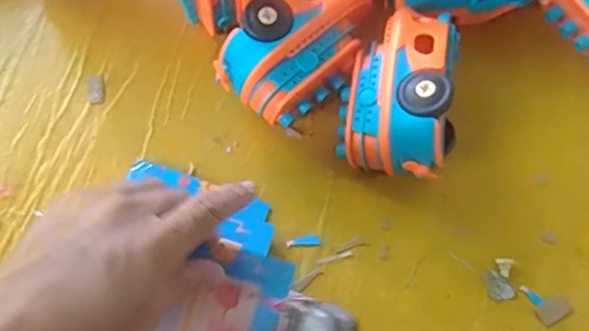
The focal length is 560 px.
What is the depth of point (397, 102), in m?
0.397
